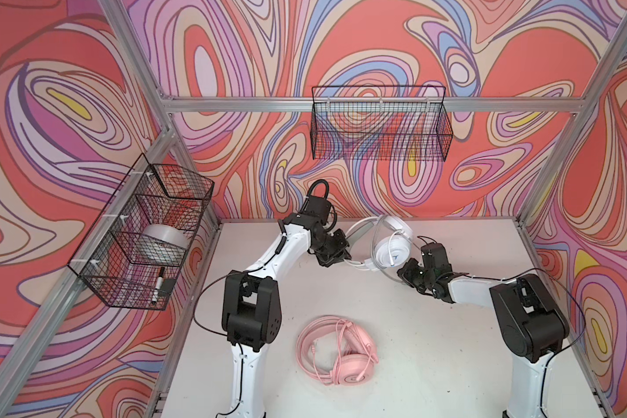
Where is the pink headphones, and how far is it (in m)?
(357, 361), 0.794 m
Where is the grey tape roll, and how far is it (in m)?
(172, 236), 0.751 m
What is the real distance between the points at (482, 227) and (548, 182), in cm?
27.4
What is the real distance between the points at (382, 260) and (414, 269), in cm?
13.3
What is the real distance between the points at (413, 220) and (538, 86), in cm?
58.3
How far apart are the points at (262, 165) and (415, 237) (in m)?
0.59
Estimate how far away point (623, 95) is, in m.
0.83
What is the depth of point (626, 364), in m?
0.81
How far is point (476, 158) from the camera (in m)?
1.10
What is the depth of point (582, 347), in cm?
96.2
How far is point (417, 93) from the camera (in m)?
0.94
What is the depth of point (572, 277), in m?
1.01
